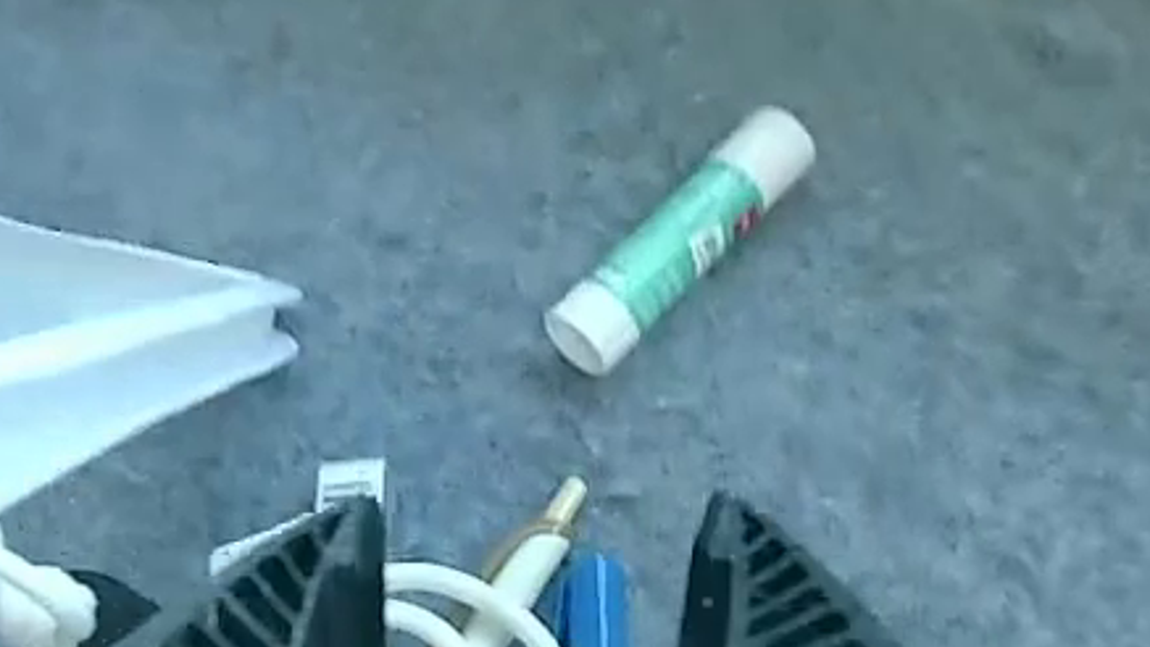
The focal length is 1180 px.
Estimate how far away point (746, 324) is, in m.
0.285
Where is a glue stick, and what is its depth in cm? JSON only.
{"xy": [740, 182], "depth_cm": 29.2}
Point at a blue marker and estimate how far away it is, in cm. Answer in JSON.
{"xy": [593, 593], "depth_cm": 24.3}
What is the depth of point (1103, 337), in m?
0.267
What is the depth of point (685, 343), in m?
0.285
